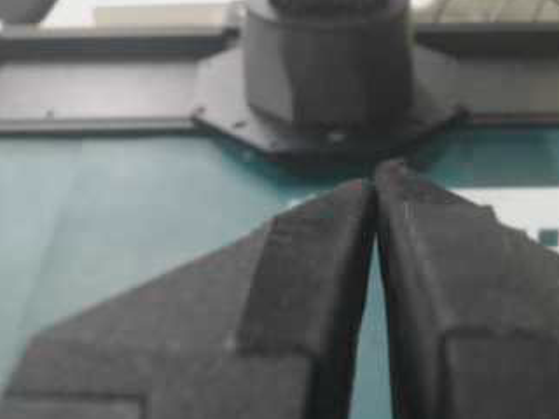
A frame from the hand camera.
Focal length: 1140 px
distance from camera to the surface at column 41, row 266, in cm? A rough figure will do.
Around 65 centimeters.
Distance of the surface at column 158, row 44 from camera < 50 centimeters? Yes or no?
no
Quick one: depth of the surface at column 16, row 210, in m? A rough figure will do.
Somewhere near 0.70 meters.
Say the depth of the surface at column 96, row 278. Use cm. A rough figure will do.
I'd say 64 centimeters.
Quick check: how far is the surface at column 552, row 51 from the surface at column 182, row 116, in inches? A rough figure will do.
About 12 inches, straight-line.
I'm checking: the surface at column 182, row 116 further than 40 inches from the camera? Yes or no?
no
